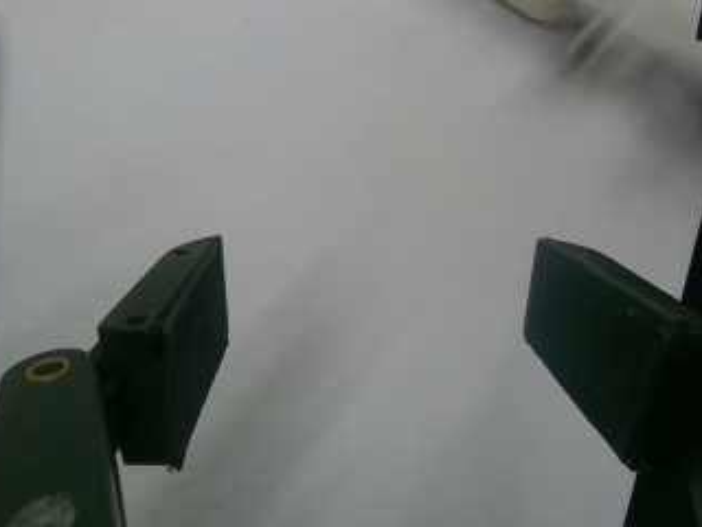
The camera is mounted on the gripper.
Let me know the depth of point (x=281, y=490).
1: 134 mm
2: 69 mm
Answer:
1: 134 mm
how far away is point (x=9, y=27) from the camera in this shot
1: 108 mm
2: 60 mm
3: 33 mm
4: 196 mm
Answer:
4: 196 mm
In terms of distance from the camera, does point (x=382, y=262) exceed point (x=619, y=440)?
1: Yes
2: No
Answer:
1: Yes
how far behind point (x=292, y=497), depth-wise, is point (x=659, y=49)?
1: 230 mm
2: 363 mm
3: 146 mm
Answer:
1: 230 mm
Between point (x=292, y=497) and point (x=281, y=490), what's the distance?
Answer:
4 mm
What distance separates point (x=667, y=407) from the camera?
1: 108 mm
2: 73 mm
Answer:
2: 73 mm
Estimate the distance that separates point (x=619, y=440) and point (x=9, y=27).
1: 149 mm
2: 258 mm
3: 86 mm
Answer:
2: 258 mm
